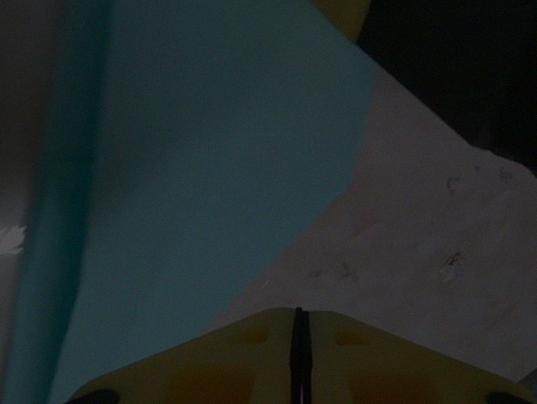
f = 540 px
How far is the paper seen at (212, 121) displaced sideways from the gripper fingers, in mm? It's 23 mm left.
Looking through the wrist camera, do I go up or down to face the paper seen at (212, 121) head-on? Shift up, then it points at the paper seen at (212, 121).
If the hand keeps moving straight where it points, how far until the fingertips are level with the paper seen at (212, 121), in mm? About 55 mm along the axis.
